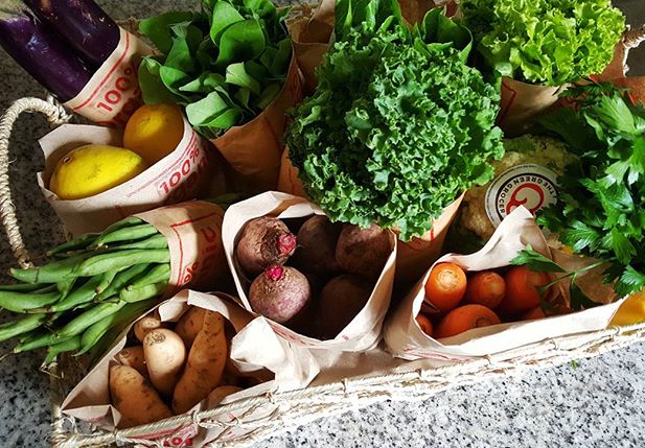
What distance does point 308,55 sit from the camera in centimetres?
92

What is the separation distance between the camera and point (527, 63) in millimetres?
785

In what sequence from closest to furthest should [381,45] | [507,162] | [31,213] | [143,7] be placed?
[381,45]
[507,162]
[31,213]
[143,7]

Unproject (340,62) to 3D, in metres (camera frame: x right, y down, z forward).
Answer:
(0.02, -0.19, 0.73)

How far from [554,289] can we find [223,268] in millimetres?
464

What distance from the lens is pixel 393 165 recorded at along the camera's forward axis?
0.68 meters

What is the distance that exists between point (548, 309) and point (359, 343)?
246mm

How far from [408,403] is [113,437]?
426 mm

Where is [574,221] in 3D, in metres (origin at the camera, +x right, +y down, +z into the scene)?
(0.31, 0.00, 0.77)

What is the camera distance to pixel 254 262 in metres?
0.81

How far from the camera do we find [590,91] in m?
0.86

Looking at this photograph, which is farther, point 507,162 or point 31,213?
point 31,213

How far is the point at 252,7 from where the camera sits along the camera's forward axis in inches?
35.2

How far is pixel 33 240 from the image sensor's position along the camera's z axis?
1013 millimetres

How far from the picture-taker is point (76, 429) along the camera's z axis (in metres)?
0.86

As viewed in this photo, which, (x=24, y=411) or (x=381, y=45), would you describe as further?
(x=24, y=411)

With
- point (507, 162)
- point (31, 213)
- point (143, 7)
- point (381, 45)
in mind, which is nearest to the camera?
point (381, 45)

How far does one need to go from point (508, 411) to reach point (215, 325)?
464 mm

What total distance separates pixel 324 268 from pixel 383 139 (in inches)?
10.0

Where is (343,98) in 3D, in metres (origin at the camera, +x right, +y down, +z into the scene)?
(0.03, -0.15, 0.74)

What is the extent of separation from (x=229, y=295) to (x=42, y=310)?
0.78 feet

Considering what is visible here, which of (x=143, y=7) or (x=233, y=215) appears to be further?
(x=143, y=7)

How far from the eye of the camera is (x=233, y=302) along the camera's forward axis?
2.70 feet
